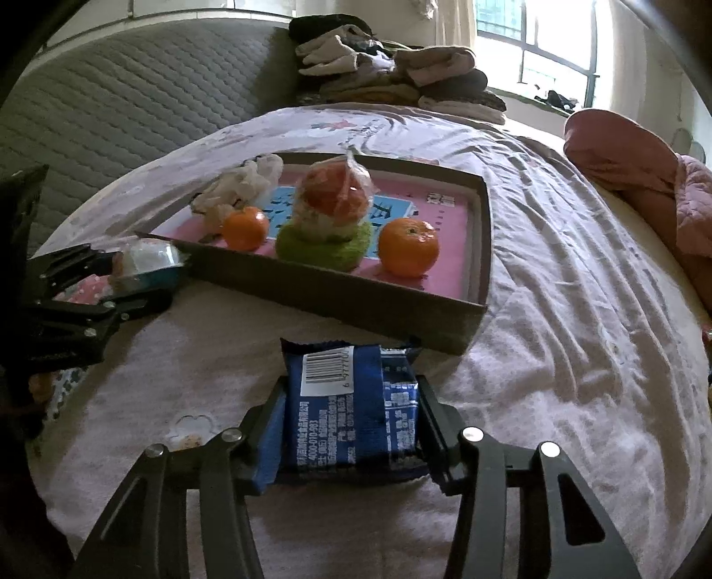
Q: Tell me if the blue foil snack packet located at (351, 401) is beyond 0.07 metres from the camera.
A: Yes.
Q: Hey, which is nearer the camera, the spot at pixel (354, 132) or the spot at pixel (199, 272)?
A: spot at pixel (199, 272)
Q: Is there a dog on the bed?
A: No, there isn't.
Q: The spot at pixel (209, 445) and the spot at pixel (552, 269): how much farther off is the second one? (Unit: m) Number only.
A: 0.121
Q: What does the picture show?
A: A black gripper holds a dark blue packet over a bed with a pale sheet, in front of a shallow box holding orange fruits and other items, with folded clothes and a window behind.
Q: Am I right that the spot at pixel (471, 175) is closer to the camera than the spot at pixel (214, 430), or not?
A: No.
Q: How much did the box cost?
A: Can't tell from the photo.
